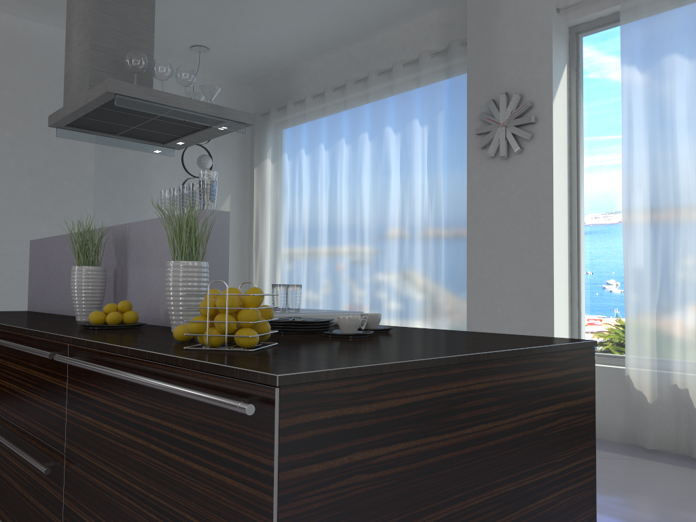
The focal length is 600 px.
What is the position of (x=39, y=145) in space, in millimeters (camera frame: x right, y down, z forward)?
(-2562, -961, 4999)

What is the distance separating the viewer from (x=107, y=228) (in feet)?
9.55

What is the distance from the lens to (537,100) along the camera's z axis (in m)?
4.44

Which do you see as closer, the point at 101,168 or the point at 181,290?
the point at 181,290

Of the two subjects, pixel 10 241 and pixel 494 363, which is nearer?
pixel 494 363

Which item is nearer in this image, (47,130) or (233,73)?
(47,130)

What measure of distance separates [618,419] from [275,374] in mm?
3660

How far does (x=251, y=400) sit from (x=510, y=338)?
1119mm

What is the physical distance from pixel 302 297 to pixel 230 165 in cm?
193

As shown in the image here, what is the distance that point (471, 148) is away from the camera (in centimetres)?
486

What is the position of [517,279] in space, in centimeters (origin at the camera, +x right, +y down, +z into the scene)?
(127, 14, 450)

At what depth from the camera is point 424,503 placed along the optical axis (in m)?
1.35

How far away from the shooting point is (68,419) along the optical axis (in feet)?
6.09

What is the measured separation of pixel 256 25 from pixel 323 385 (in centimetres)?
524

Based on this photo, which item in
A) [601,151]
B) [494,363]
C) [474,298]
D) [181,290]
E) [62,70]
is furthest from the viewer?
[62,70]

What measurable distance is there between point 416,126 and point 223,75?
9.19ft

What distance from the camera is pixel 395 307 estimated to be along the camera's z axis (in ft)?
17.8

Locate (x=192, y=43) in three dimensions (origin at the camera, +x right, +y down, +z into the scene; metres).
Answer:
(-1.59, -2.22, 6.14)

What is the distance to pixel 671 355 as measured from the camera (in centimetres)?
380

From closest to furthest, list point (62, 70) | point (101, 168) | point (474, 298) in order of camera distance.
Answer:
point (474, 298)
point (62, 70)
point (101, 168)

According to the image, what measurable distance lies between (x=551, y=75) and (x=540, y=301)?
5.37 ft

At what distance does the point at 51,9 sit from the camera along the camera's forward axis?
4.78m

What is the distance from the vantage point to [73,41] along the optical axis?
356 cm
